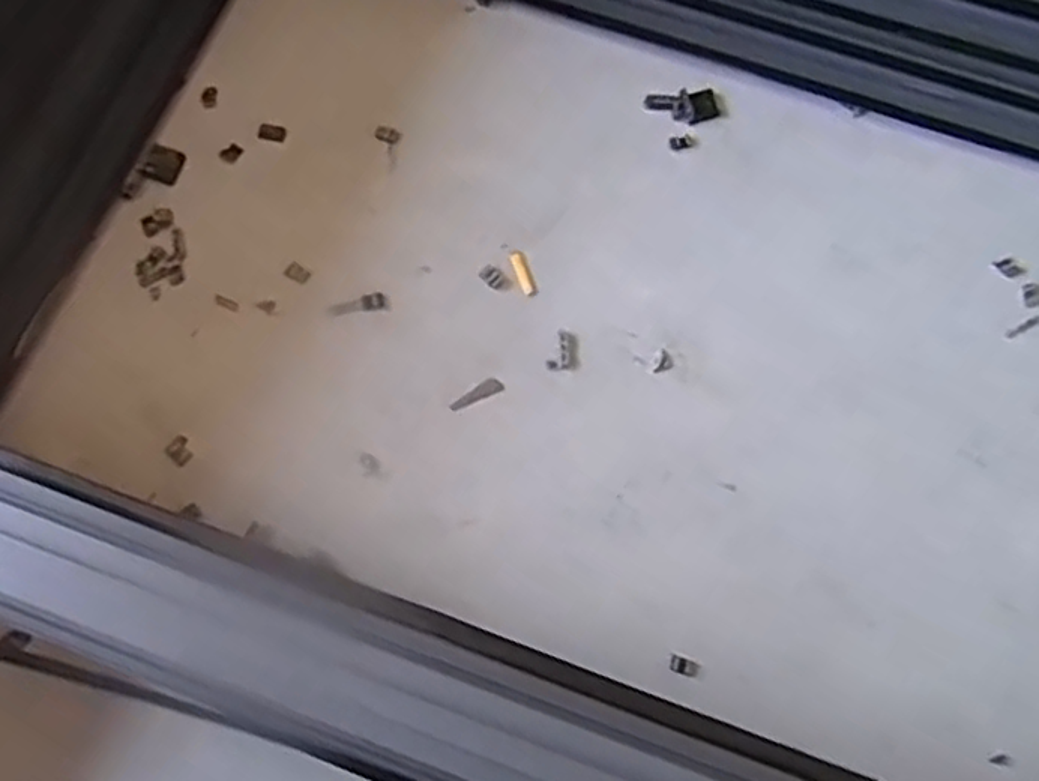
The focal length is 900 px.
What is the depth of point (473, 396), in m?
0.666
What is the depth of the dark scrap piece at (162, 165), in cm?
71.5
